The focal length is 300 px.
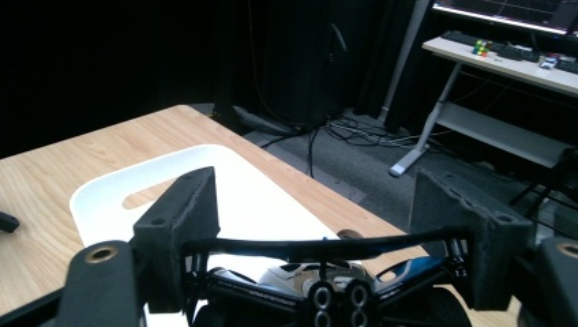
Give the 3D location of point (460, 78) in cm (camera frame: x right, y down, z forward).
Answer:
(106.0, -52.5, 182.0)

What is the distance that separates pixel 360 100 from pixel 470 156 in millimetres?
896

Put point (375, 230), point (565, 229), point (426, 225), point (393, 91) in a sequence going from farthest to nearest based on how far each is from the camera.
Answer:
1. point (393, 91)
2. point (565, 229)
3. point (375, 230)
4. point (426, 225)

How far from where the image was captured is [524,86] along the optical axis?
165.8 cm

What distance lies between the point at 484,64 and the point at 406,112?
777 mm

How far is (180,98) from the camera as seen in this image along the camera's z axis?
5.177 ft

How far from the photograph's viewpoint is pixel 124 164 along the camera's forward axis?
1.808ft

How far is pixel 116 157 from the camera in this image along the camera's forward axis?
562 millimetres

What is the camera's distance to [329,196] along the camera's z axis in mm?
561

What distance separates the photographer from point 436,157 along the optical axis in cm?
204.5

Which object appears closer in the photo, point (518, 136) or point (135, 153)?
point (135, 153)

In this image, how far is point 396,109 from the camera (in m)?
2.163

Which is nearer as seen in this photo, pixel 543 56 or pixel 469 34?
pixel 543 56

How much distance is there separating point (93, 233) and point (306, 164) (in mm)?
1524

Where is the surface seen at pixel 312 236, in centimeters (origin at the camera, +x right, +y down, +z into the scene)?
(2.6, 7.9, 31.9)

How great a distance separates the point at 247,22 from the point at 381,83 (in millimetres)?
1137

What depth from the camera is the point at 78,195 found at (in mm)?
286

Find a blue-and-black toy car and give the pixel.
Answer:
[321, 279]
